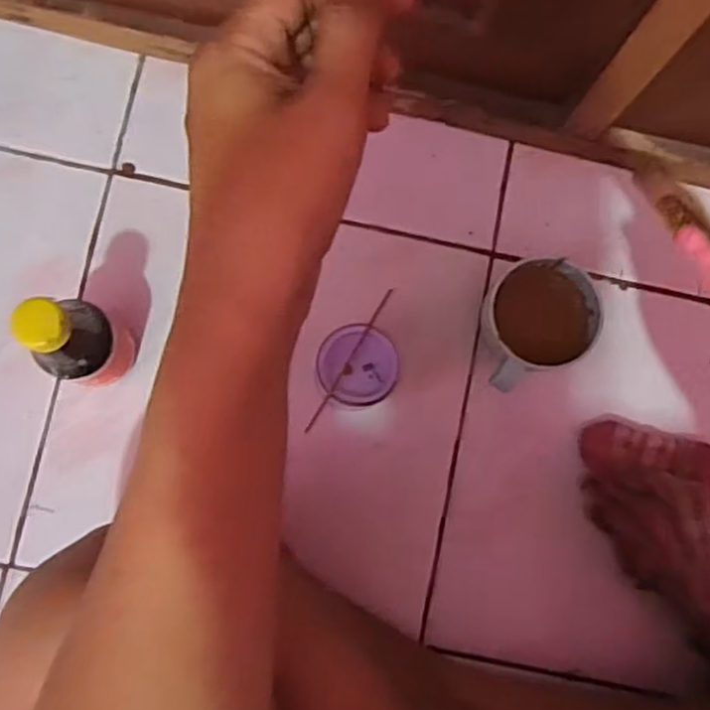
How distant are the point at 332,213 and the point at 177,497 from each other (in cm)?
11.1

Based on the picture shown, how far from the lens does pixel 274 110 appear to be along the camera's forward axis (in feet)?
0.78

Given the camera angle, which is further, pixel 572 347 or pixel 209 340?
pixel 572 347

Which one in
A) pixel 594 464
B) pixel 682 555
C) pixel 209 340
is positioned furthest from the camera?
pixel 594 464

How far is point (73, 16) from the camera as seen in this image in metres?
0.53

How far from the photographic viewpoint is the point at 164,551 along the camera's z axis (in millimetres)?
247

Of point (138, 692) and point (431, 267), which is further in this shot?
point (431, 267)

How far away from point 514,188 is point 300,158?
1.239 feet

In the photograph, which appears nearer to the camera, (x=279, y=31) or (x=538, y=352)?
(x=279, y=31)

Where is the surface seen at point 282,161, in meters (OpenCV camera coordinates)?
(-0.024, -0.063, 0.236)

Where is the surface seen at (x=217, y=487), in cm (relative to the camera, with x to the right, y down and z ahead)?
(-4.8, 4.7, 25.4)

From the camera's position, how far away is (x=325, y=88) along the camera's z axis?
237 millimetres

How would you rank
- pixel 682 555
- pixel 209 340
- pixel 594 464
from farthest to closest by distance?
1. pixel 594 464
2. pixel 682 555
3. pixel 209 340

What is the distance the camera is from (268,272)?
0.787 feet

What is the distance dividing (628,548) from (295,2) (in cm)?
40.6

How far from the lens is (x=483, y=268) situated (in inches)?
22.22

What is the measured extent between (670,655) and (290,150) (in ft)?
1.59

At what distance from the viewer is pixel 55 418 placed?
528 mm

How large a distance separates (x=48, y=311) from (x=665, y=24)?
1.246 feet

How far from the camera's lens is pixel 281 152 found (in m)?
0.23

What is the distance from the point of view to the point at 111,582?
0.26m

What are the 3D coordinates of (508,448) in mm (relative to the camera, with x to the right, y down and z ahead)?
(119, 73, 560)

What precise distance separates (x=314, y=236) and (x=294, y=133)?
3.4 centimetres
